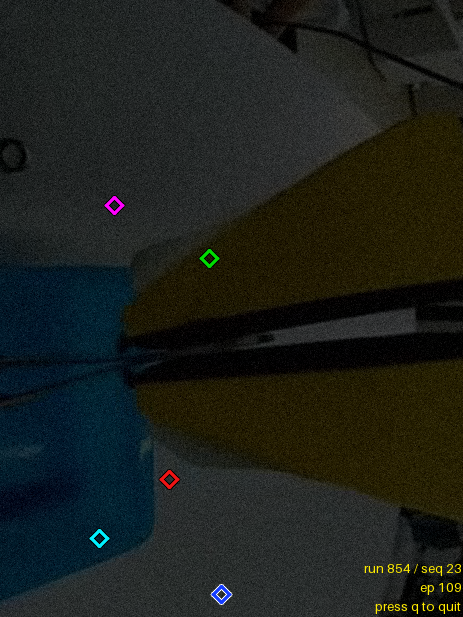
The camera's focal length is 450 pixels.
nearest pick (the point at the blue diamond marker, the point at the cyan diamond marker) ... The point at the cyan diamond marker
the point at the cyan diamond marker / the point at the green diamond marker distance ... 16.5 cm
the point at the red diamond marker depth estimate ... 26.2 cm
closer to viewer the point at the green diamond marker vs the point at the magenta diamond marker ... The point at the green diamond marker
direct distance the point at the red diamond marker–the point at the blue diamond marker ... 13.0 cm
